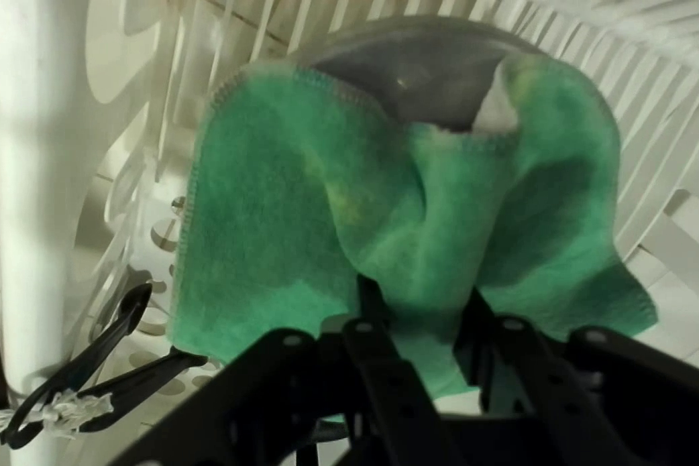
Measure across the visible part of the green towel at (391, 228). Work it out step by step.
Real span ≈ 13.3 cm
Edges: (180, 236), (612, 220)
Apparent span = √((612 - 180)² + (236 - 220)²) = 432 px
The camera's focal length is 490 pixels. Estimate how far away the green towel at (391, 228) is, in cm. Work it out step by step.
Depth = focal length × real span / apparent span = 490 × 13.3 / 432 = 15.1 cm
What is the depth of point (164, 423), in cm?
9.2
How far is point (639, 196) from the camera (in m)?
0.274
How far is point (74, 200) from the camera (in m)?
0.159
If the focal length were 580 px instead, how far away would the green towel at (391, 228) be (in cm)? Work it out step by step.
Depth = focal length × real span / apparent span = 580 × 13.3 / 432 = 17.9 cm
